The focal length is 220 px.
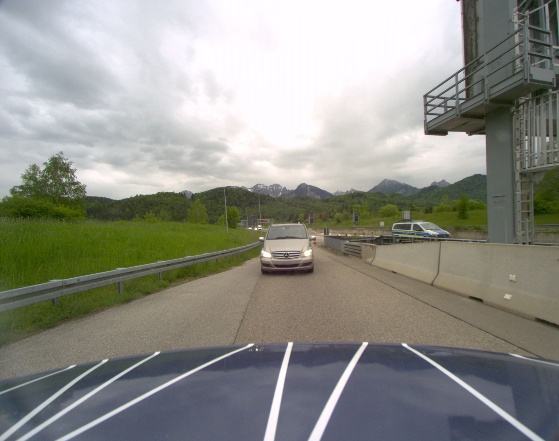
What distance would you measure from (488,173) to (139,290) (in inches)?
422

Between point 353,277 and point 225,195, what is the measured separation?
2270 centimetres

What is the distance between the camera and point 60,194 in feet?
105

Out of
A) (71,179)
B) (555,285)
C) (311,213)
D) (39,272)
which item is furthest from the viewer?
(311,213)

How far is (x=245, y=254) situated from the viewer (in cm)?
1498

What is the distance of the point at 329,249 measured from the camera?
17.7 meters

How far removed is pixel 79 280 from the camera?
6.48 metres

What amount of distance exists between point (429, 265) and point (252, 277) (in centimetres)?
567

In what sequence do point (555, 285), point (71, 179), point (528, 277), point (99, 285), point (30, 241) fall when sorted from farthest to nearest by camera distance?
point (71, 179), point (30, 241), point (99, 285), point (528, 277), point (555, 285)

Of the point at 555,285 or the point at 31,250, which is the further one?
the point at 31,250

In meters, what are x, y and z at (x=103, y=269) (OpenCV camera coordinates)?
(-5.78, 1.63, 7.57)

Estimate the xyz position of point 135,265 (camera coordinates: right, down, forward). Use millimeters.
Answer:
(-5452, 1739, 8692)

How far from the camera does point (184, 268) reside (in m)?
7.49

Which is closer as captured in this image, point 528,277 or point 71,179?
point 528,277

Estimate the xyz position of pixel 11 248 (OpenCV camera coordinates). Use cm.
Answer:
(-789, 86, 698)

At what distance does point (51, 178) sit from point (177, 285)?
125 ft

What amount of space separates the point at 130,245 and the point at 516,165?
1437 cm

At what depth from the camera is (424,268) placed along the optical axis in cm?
587

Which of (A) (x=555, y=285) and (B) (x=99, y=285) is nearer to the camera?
(A) (x=555, y=285)

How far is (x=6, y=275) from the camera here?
19.0 ft

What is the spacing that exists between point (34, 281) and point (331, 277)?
823 centimetres

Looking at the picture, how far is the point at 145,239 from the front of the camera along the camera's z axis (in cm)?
1227

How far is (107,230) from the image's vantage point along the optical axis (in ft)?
44.2
